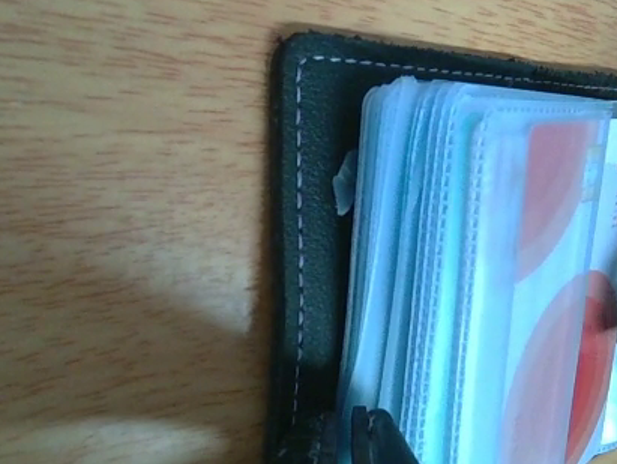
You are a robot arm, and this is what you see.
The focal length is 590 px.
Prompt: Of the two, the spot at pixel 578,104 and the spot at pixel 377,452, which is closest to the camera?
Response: The spot at pixel 377,452, by the look of it.

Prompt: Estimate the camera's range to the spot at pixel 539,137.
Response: The camera is 9.7 cm from the spot at pixel 539,137.

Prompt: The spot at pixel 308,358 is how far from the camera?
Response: Estimated at 9.1 cm.

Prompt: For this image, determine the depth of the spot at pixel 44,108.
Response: Roughly 6.6 cm from the viewpoint.

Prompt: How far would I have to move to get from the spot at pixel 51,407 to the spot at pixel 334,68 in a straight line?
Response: About 5.8 cm.

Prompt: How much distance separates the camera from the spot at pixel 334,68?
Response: I'd say 8.5 cm.

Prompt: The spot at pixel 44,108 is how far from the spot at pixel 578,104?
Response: Best guess: 9.0 cm.

